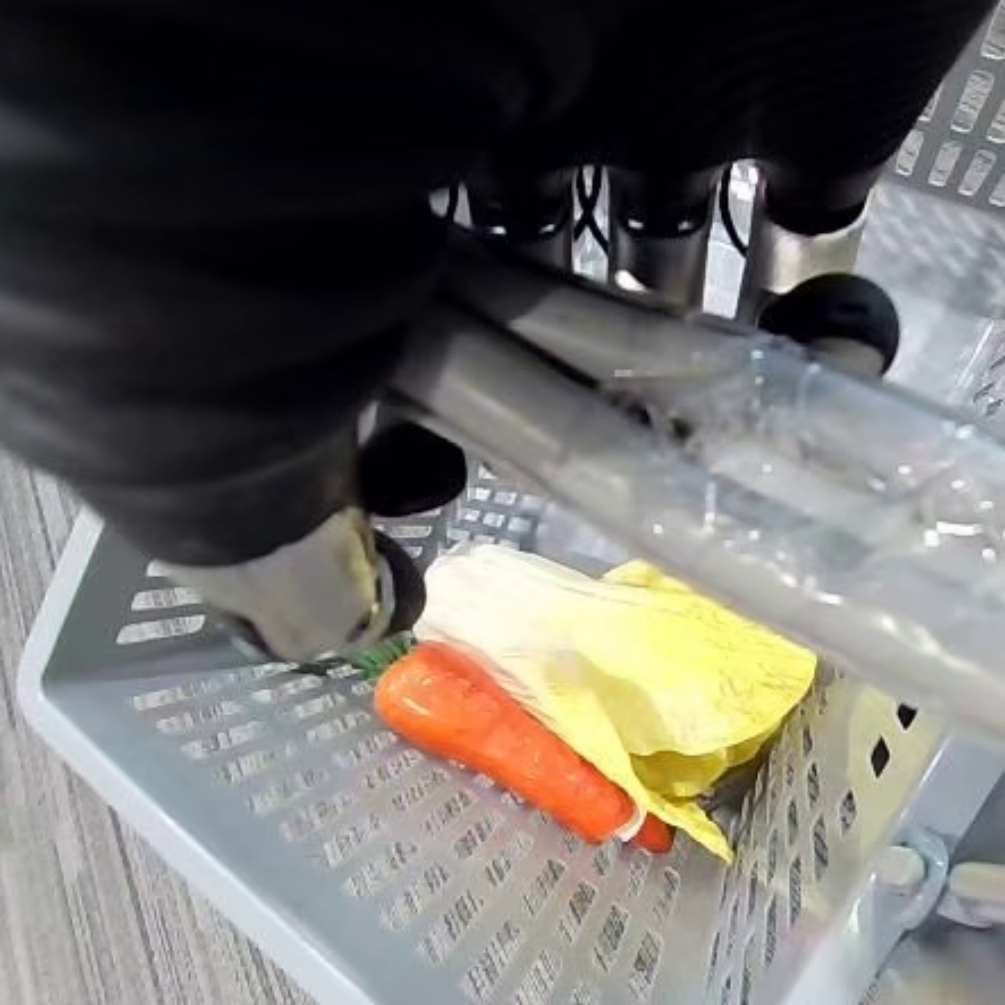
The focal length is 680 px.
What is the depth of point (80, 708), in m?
0.252
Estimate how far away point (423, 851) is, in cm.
26.3
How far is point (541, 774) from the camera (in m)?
0.317
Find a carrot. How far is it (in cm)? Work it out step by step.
Location: (518, 745)
Endpoints: (391, 665), (622, 830)
Size in pixels = sqrt((622 - 391)**2 + (830 - 665)**2) = 284 px
Physical size ~ 13.2 cm
Depth = focal length * physical size / size in pixels = 680 * 13.2 / 284 = 31.6 cm
